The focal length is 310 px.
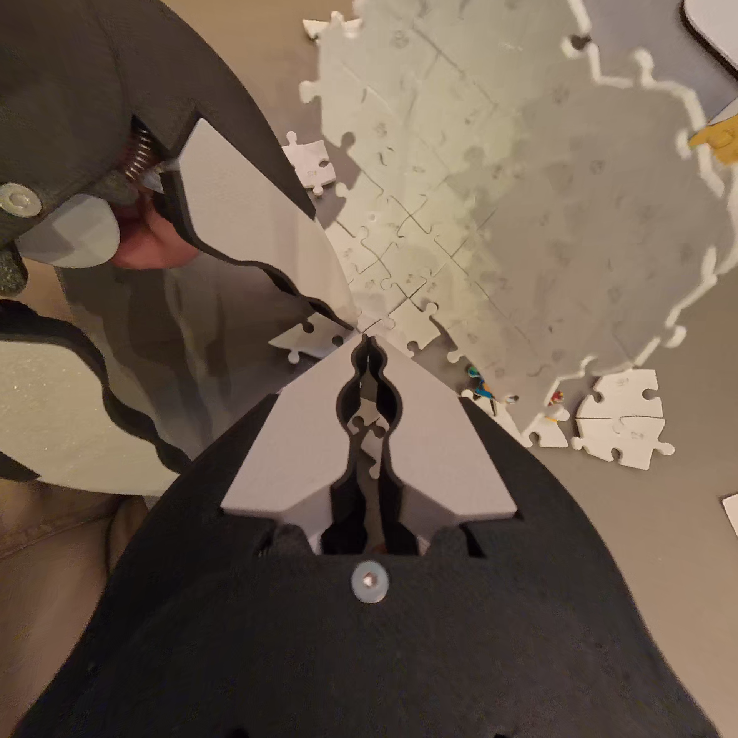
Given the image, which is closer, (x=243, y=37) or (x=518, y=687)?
(x=518, y=687)

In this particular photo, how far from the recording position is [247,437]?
81mm

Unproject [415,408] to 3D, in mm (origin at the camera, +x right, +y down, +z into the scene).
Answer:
(14, 12, 91)

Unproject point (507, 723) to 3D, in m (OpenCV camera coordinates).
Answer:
(0.017, 0.042, 0.037)

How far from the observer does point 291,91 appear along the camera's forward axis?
0.18 m

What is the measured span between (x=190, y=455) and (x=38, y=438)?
0.223 feet

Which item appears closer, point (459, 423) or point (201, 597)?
point (201, 597)

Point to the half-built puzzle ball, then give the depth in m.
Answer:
(519,200), 0.113 m

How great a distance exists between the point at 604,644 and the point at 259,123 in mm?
130

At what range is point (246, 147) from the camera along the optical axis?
0.278 feet

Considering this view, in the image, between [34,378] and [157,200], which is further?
[157,200]

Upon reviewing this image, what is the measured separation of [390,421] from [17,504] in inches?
7.34

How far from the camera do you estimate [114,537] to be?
0.538 ft

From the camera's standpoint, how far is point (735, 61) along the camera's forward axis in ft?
0.61

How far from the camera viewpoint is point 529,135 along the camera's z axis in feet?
0.31

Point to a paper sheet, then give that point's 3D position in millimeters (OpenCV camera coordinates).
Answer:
[730,515], at (165, 67, 141)

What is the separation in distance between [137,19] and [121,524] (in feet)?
0.67

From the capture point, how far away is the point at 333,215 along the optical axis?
0.17 metres

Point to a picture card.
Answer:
[715,139]

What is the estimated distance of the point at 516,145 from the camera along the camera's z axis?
0.10 metres
